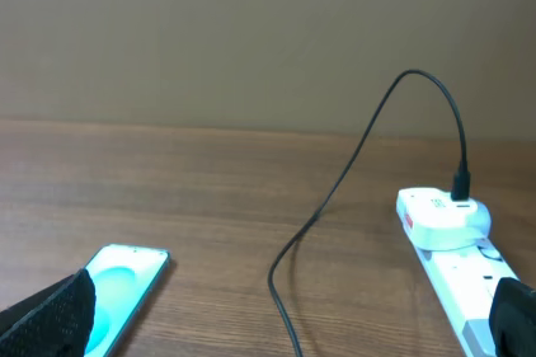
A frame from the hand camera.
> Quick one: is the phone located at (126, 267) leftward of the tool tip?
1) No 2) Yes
2
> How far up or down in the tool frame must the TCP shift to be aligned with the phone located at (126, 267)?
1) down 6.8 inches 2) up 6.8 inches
1
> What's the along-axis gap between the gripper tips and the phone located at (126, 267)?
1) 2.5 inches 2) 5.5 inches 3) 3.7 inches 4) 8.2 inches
4
